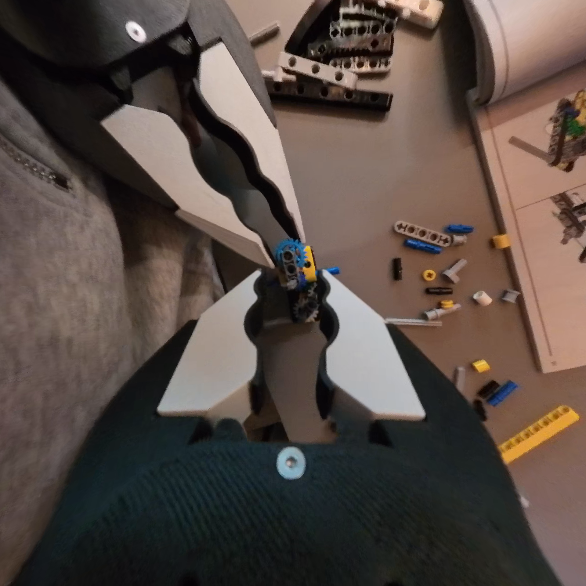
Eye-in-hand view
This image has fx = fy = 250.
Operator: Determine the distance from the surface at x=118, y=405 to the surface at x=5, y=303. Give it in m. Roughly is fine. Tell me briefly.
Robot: The vector from the surface at x=118, y=405 to the surface at x=5, y=303 has a length of 0.05m.
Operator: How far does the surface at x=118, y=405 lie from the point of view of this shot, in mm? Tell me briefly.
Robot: From the lens, the surface at x=118, y=405 is about 64mm away.
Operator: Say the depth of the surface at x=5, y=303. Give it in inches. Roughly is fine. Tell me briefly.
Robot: The camera sees the surface at x=5, y=303 at a depth of 3in.
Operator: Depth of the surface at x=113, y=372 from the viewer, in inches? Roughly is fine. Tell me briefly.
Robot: Seen from the camera, the surface at x=113, y=372 lies at a depth of 4in.
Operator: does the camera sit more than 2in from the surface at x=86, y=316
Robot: yes
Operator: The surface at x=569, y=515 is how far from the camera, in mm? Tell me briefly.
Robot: The camera is separated from the surface at x=569, y=515 by 196mm.
